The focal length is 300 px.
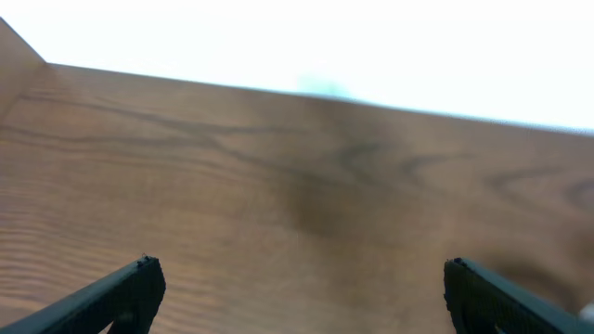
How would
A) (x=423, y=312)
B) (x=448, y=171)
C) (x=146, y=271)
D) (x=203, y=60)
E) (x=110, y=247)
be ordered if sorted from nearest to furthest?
(x=146, y=271) → (x=423, y=312) → (x=110, y=247) → (x=448, y=171) → (x=203, y=60)

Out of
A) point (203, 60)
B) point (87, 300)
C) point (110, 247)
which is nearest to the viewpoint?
point (87, 300)

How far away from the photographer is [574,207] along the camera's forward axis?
37.0 cm

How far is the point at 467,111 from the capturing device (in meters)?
0.418

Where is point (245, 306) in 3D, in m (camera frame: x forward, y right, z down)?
(0.327, -0.059, 0.152)

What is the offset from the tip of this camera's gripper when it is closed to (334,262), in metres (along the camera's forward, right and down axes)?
(0.251, 0.041, 0.075)

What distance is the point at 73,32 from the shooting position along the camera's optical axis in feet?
1.434

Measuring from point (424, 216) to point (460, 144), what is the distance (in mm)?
125

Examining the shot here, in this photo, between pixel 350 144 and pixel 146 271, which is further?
pixel 350 144

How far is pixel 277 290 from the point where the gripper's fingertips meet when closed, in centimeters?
26.1

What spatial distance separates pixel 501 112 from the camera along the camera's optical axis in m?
0.405

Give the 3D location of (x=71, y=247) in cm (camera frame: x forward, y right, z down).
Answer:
(36.1, -27.6, 9.7)

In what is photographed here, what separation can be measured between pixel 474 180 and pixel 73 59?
25.18 inches

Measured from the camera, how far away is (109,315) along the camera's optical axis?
7.4 centimetres

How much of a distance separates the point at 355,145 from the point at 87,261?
36.3 centimetres

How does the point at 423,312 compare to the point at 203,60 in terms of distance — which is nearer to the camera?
the point at 423,312

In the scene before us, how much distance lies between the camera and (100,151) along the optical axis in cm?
42.4

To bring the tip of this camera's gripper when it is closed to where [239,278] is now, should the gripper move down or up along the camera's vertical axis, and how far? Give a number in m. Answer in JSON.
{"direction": "down", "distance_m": 0.093}

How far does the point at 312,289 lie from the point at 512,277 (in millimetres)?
225

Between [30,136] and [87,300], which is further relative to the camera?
[30,136]

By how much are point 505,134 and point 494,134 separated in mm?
15

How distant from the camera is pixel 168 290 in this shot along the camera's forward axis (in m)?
0.336

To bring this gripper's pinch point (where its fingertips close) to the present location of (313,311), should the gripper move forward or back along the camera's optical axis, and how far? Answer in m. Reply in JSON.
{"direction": "forward", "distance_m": 0.228}

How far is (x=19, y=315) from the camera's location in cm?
32.8

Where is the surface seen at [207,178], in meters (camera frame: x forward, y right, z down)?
(0.400, -0.122, 0.015)

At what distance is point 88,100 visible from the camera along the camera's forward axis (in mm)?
468

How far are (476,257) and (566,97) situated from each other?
8.78 inches
